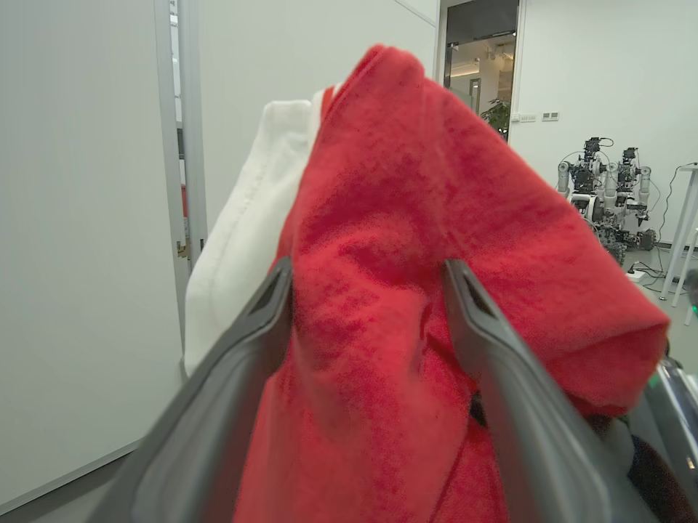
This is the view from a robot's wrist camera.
Work out how far the surface at (x=34, y=136) is from the camera's viewpoint. (in metres)
0.57m
what is distance of the surface at (x=610, y=202) to the camera
(in metres)
2.66m
Can you tell how far the surface at (x=512, y=104) is from the camera (metres)?
3.99m
